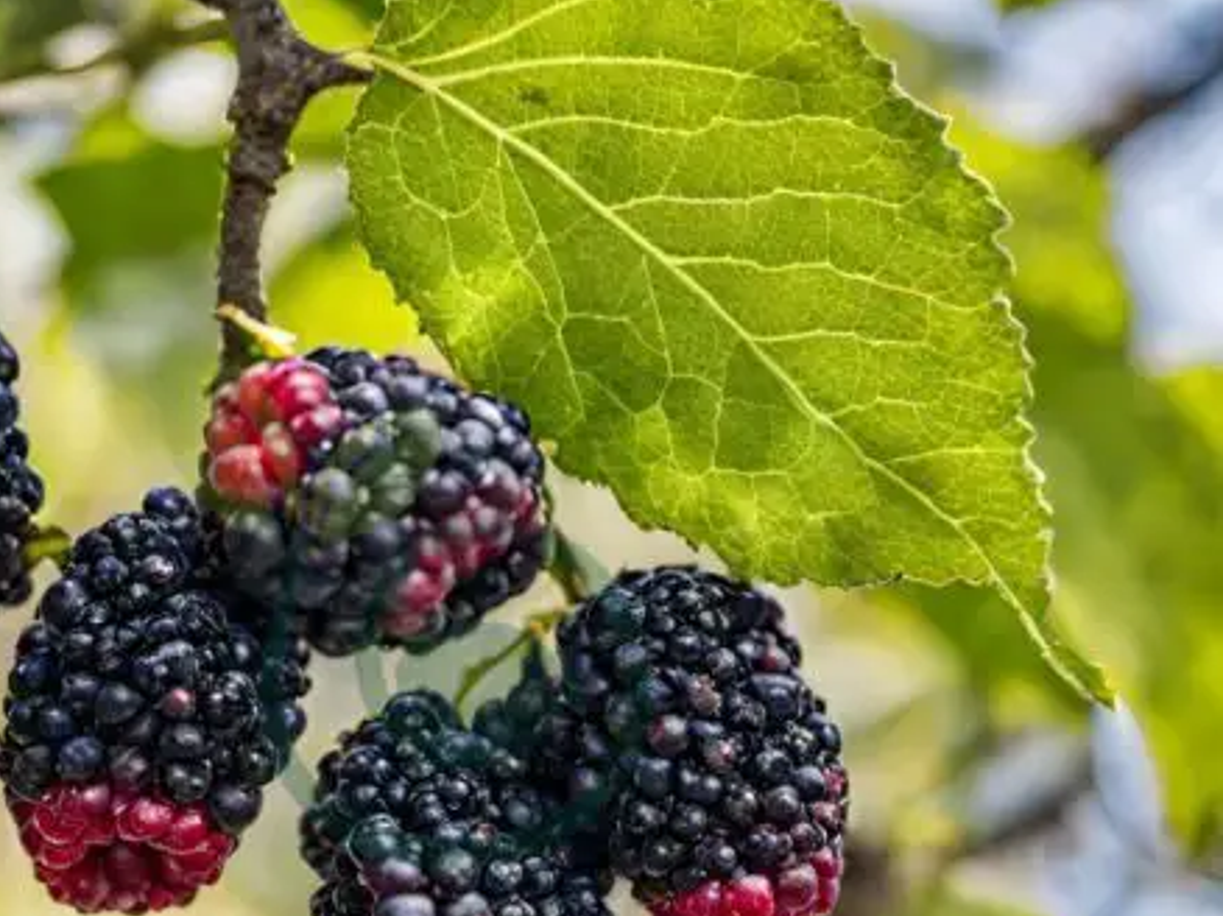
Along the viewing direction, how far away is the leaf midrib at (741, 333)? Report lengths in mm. 207
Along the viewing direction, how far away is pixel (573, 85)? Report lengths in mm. 211
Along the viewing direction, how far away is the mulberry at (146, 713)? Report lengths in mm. 206
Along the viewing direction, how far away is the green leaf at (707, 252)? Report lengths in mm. 208
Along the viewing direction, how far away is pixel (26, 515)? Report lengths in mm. 217
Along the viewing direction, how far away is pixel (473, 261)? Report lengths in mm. 210
